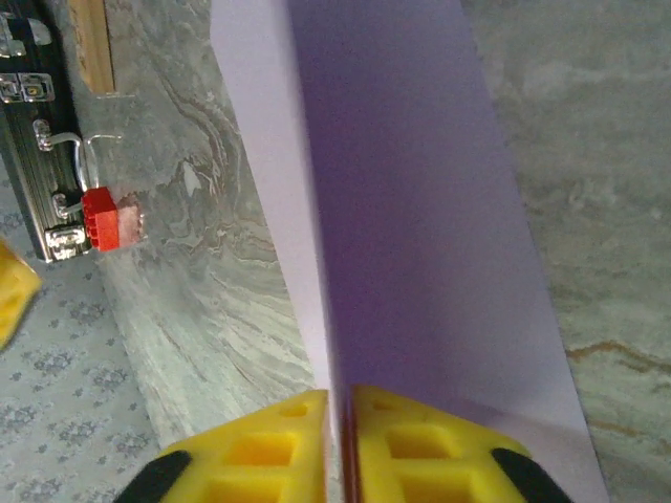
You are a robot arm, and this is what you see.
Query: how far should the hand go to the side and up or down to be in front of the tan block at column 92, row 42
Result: That's 6.1 in left and 3.3 in up.
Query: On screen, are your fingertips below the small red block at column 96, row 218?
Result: Yes.
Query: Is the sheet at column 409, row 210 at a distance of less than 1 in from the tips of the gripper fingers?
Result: no
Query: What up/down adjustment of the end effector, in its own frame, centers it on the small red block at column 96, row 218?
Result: Move the gripper 2.5 in down.
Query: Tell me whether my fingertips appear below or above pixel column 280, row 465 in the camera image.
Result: The fingertips appear above pixel column 280, row 465 in the camera image.
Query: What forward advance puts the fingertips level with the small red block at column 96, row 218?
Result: Close to 11.7 in.
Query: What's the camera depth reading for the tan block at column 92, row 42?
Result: Estimated at 10.1 in.
